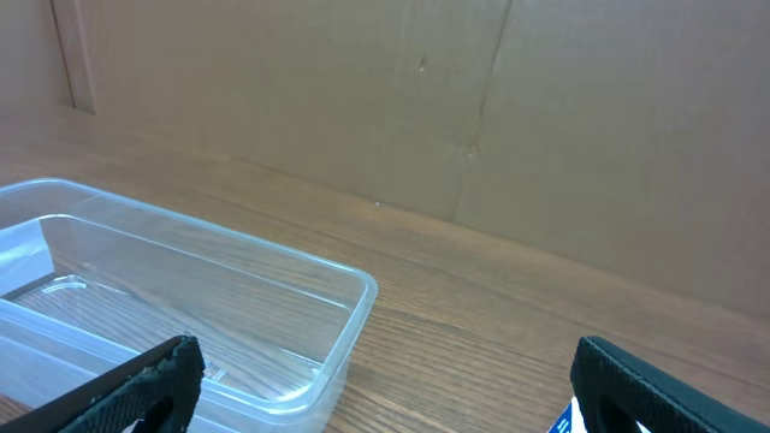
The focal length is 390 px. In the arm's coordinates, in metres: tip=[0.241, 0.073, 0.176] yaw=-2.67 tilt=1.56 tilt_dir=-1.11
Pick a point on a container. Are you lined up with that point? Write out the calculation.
Container: pixel (126, 276)
Going straight down, the gripper lands: below the picture
Gap right in the picture ≈ -0.216 m
Gap up in the picture ≈ 0.235 m
Picture right, in the arm's axes = (cos(yaw), sin(yaw)) = (cos(-2.67), sin(-2.67)) = (-0.891, -0.454)
Picture up, in the arm's axes = (-sin(yaw), cos(yaw)) = (0.454, -0.891)
Move = gap right × picture right + gap up × picture up = -0.216 × (-0.891, -0.454) + 0.235 × (0.454, -0.891) = (0.299, -0.111) m
New position = tip + move = (0.241, 0.073) + (0.299, -0.111) = (0.540, -0.038) m
Distance to move = √(0.299² + (-0.111)²) = 0.319 m
Lined up (within 0.02 m)? 0.319 ≥ 0.02, so no
